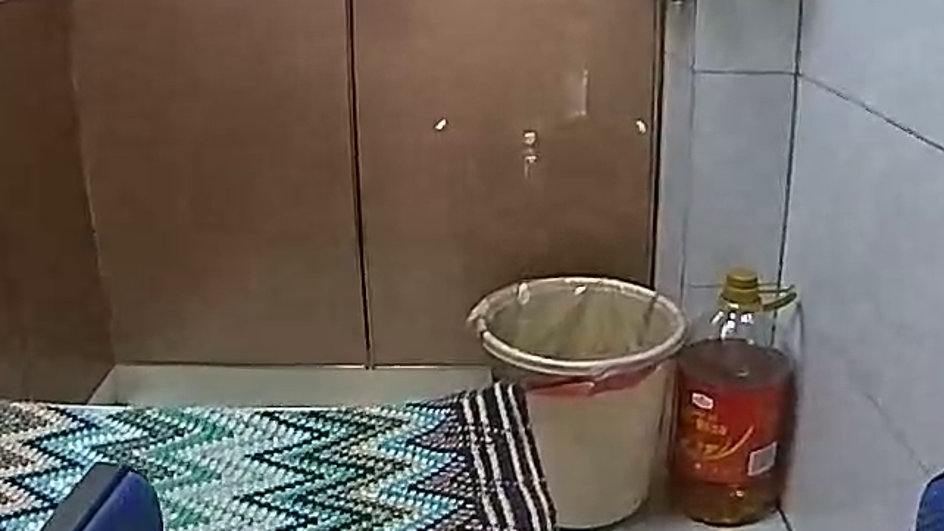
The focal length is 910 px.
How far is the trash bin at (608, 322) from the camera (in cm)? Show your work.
Physical size ≈ 32.3 cm
Opposite edges: (560, 279), (649, 488)
Apparent size = √((649 − 560)² + (488 − 279)²) = 227 px
Distance from the camera = focal length × physical size ÷ apparent size = 910 × 32.3 ÷ 227 = 129.5 cm
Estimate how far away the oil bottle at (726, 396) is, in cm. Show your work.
Physical size ≈ 15.7 cm
Opposite edges: (678, 394), (794, 401)
Apparent size = √((794 − 678)² + (401 − 394)²) = 116 px
Distance from the camera = focal length × physical size ÷ apparent size = 910 × 15.7 ÷ 116 = 123.2 cm
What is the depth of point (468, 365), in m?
1.45
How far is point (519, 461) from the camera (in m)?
0.53
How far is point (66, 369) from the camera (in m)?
1.22
